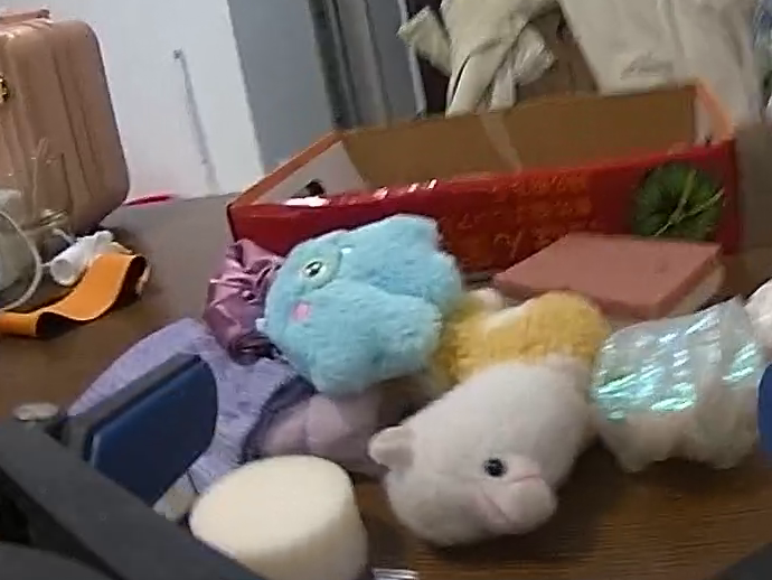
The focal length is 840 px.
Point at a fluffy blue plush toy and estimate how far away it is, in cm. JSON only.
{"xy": [366, 300], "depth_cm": 33.1}
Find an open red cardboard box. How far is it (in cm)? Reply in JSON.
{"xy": [523, 211], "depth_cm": 48.9}
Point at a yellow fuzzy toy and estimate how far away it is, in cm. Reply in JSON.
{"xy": [528, 334], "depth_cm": 30.9}
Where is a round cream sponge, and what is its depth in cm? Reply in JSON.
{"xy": [284, 518], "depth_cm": 25.7}
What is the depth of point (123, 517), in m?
0.07
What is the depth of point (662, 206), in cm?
47.7
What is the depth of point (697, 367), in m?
0.27
